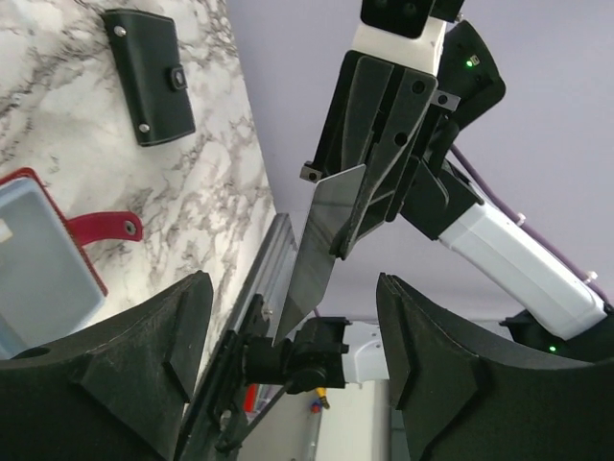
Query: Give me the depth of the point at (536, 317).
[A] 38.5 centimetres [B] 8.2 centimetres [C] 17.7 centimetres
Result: [A] 38.5 centimetres
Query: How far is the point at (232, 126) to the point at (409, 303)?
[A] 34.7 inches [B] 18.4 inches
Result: [B] 18.4 inches
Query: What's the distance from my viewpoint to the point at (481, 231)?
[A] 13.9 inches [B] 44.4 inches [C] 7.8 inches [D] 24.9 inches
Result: [A] 13.9 inches
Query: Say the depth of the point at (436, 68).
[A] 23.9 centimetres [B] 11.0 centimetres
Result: [A] 23.9 centimetres
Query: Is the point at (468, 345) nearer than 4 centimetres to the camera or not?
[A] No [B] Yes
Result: [A] No
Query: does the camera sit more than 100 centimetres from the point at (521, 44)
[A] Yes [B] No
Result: [B] No
